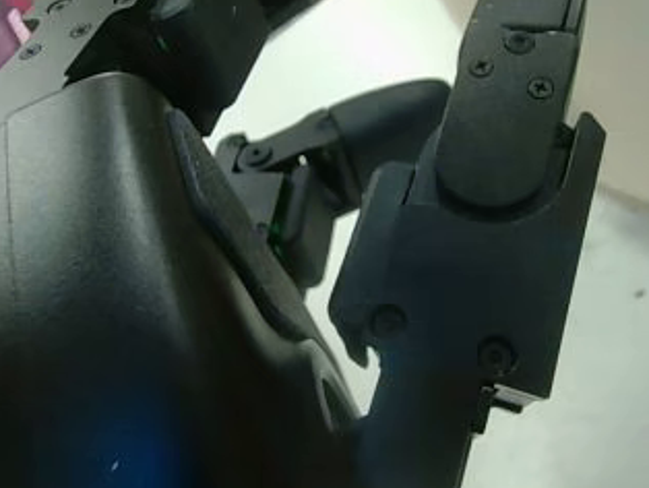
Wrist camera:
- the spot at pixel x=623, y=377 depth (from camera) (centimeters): 17.9
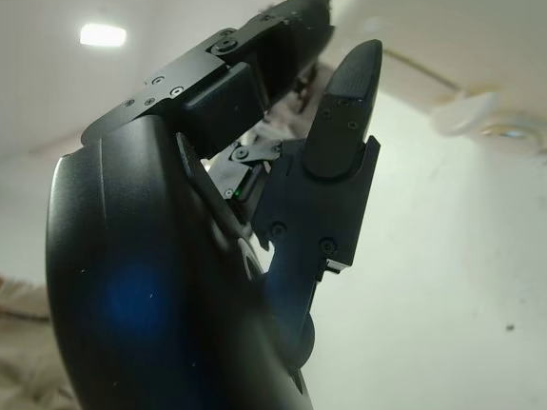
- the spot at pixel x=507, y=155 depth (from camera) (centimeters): 19.4
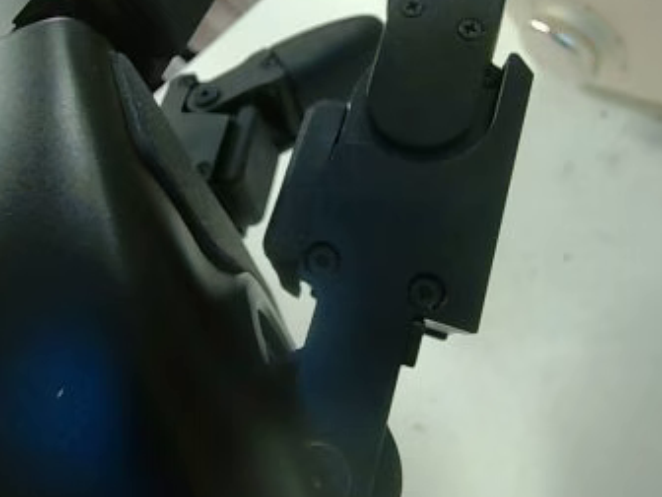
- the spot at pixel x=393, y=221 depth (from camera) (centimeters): 7.6
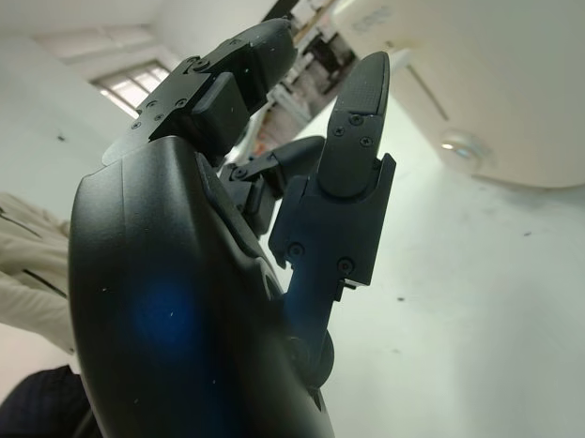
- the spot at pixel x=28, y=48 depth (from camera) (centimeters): 260.8
